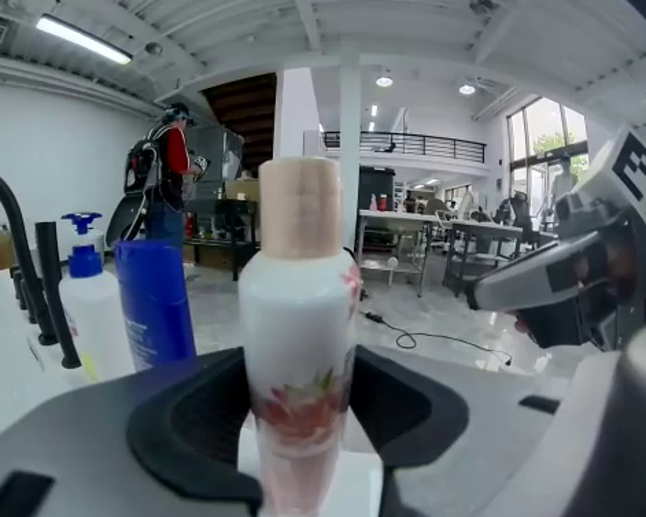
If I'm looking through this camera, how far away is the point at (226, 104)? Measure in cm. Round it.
276 cm.
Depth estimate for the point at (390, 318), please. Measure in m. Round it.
1.56 m.
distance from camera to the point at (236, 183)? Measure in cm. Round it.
233 cm.
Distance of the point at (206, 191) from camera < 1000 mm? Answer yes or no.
No.
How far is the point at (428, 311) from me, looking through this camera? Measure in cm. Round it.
169 cm.
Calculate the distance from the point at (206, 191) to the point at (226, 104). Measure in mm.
1632 mm.
